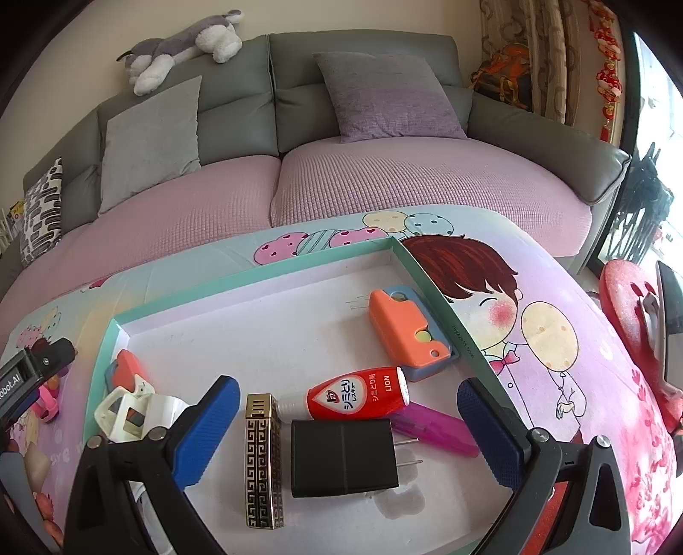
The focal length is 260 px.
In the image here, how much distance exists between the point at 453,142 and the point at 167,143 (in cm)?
83.0

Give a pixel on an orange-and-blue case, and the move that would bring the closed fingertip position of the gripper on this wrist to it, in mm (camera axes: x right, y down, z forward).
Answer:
[406,333], offset (37, -16, 33)

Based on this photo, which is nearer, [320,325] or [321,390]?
[321,390]

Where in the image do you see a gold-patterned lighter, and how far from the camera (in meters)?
(261,461), 0.114 meters

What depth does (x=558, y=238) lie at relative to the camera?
0.453 m

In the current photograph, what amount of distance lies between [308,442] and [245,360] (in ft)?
0.298

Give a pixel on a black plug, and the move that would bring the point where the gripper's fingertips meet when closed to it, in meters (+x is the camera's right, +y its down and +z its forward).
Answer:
(342,457), offset (-0.003, 0.036, -0.021)

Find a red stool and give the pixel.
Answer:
[632, 299]

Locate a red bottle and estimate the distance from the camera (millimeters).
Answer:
[359,393], 127 millimeters

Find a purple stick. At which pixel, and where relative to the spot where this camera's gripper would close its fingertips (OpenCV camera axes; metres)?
(436, 427), offset (0.050, 0.035, 0.001)

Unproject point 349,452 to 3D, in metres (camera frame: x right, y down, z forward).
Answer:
(0.002, 0.071, 0.110)

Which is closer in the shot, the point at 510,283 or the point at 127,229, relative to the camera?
the point at 510,283

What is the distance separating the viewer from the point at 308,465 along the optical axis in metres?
0.104

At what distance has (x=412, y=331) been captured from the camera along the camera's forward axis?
16.4cm

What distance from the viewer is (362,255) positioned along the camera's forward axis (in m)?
0.227

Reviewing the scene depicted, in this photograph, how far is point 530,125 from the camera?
0.559 metres

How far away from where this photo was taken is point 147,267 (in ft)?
0.940

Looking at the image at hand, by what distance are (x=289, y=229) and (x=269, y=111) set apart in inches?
27.41

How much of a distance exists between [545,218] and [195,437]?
625mm

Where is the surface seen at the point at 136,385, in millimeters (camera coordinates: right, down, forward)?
(-138, 55, 126)

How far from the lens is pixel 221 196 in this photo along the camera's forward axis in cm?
44.0

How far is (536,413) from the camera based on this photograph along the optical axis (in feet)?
0.422

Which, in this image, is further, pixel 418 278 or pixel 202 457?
pixel 418 278
